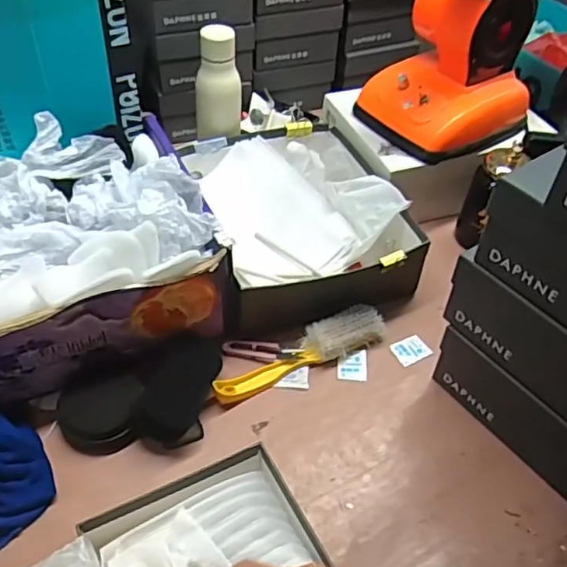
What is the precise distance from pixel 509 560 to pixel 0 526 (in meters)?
0.492

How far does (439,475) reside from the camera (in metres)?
0.647

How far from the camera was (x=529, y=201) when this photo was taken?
50.5cm

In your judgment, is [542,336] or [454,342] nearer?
[542,336]

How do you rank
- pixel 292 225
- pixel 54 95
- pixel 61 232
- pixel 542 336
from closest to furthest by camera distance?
pixel 542 336 → pixel 61 232 → pixel 54 95 → pixel 292 225

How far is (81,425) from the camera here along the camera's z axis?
637 mm

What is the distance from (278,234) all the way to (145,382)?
31.0 cm

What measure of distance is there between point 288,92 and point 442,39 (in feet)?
1.114

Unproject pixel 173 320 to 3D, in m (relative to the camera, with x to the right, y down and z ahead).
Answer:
(-0.126, 0.043, 0.694)

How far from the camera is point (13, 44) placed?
2.248 ft

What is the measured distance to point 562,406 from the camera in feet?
1.898

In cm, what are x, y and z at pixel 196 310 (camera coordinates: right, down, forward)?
(-10.2, 3.2, 70.4)

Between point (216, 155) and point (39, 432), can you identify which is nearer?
point (39, 432)

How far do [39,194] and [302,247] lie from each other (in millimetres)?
352

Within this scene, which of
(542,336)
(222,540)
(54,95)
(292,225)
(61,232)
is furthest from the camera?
(292,225)

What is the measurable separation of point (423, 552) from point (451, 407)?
0.180 meters

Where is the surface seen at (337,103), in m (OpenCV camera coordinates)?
(0.084, -0.276, 0.945)

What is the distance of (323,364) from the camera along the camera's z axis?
73.8 cm

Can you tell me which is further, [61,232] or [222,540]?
[61,232]

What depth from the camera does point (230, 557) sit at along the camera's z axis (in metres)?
0.491

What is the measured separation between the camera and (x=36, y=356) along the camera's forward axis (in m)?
0.636

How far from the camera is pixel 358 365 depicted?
73.7cm

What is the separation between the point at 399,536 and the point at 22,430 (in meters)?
0.406
